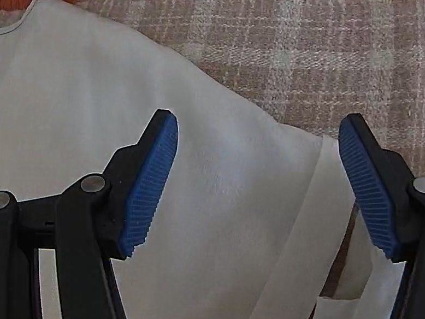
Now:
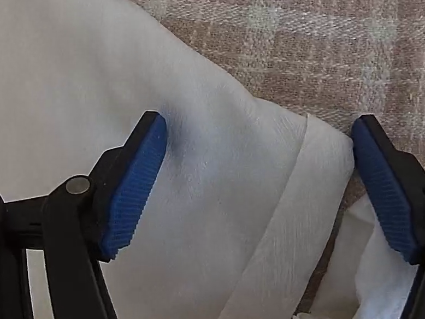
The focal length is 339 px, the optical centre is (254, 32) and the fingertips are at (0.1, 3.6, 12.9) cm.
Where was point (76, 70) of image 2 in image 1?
[124, 108]
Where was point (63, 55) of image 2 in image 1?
[111, 97]
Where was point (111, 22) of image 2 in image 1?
[152, 67]
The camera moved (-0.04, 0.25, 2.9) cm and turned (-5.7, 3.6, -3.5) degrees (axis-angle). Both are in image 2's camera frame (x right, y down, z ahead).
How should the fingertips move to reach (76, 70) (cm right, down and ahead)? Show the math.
Same point in image 1: (124, 108)
Lens distortion: too large to triangulate
Estimated depth ~ 14.0 cm
Right of the camera ~ -8.2 cm
Down from the camera ~ 1.8 cm
Offset = (right, down, depth) - fingertips = (-8.2, 1.8, 14.0) - (0.1, 3.6, 12.9) = (-8.3, -1.8, 1.1) cm
Would the fingertips close on that exact spot? no
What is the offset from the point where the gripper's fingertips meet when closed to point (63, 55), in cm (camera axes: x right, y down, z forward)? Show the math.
Same point in image 1: (111, 97)
Lens distortion: too large to triangulate
Estimated depth ~ 14.4 cm
Right of the camera ~ -9.2 cm
Down from the camera ~ 1.1 cm
Offset = (right, down, depth) - fingertips = (-9.2, 1.1, 14.4) - (0.1, 3.6, 12.9) = (-9.3, -2.5, 1.5) cm
Would the fingertips close on that exact spot? no
